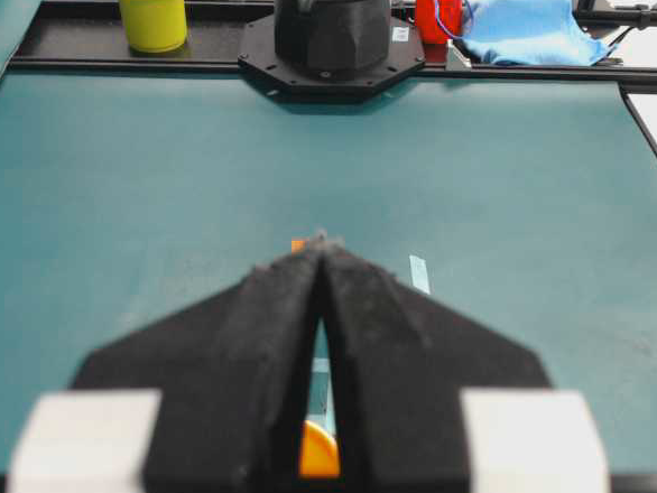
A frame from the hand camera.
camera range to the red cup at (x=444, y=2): 893 millimetres
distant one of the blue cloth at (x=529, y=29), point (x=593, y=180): the blue cloth at (x=529, y=29)
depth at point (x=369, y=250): 584 millimetres
